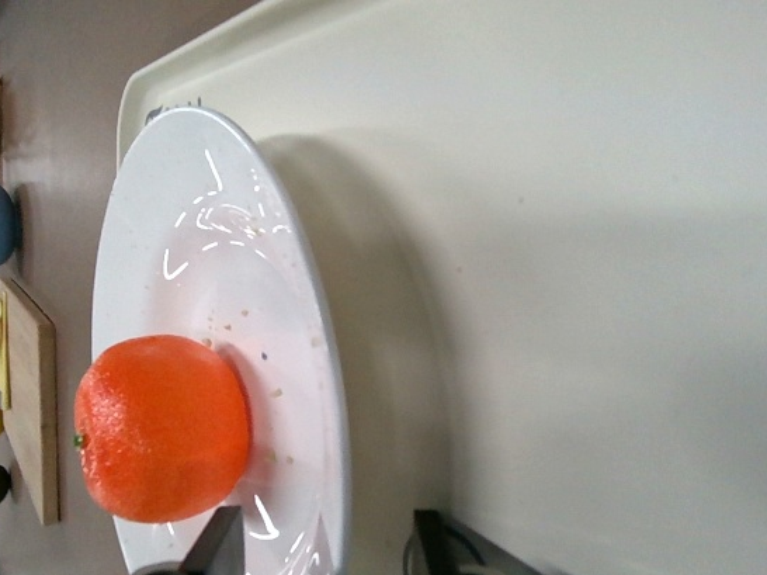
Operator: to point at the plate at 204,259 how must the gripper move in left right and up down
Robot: 0.055m left and 0.085m up
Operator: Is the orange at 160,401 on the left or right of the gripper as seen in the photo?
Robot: left
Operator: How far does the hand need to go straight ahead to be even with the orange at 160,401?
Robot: approx. 0.029m
